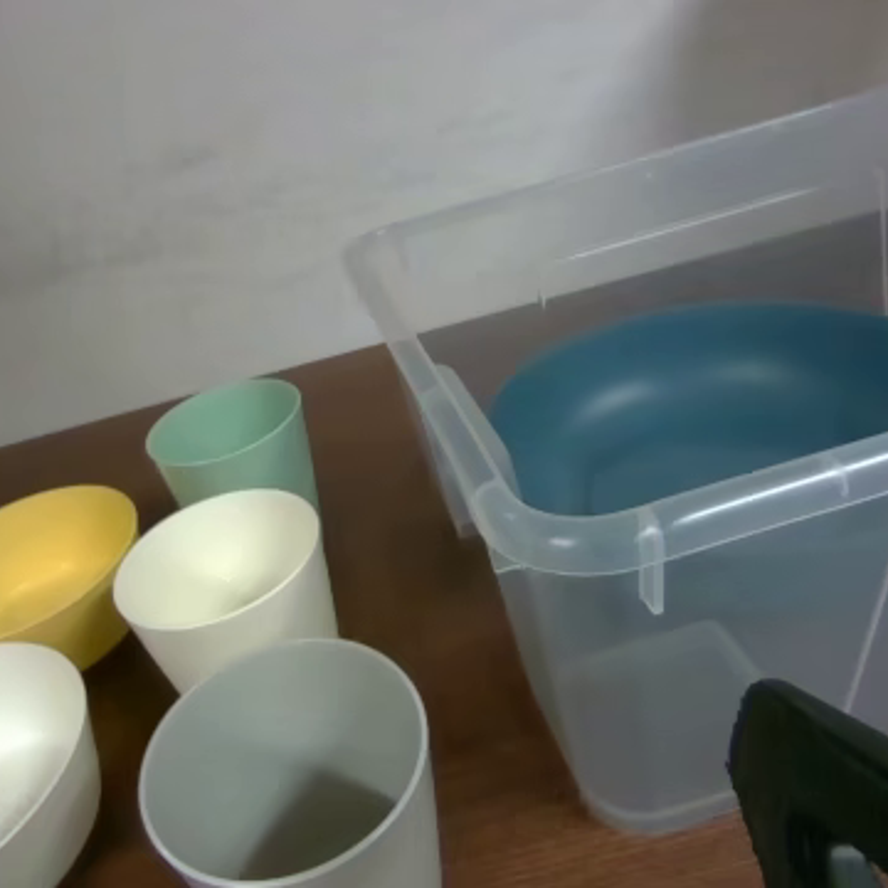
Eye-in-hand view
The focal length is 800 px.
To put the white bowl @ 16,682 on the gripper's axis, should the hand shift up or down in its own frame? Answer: Down.
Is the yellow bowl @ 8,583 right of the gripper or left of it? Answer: Left.
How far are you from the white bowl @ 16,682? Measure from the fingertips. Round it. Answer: Approx. 28 centimeters.
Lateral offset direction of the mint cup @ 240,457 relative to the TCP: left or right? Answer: Left.
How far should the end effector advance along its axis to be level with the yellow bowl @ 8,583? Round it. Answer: Approx. 28 centimeters.
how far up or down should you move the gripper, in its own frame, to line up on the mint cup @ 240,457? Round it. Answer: Down by 8 centimeters.
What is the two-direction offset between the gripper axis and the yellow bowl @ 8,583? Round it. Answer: Left by 19 centimeters, down by 18 centimeters.
